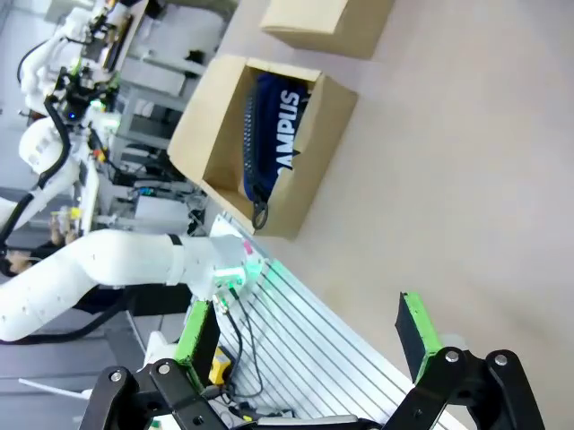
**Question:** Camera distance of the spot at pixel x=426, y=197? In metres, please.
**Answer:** 0.370 metres

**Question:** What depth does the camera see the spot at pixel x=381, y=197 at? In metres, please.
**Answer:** 0.409 metres

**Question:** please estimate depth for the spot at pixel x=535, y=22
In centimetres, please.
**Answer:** 26.3 centimetres

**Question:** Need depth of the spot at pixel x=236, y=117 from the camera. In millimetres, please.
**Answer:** 530 millimetres

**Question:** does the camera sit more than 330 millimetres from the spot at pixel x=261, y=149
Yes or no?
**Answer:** yes

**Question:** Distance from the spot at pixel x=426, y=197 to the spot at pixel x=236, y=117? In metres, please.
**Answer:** 0.335 metres

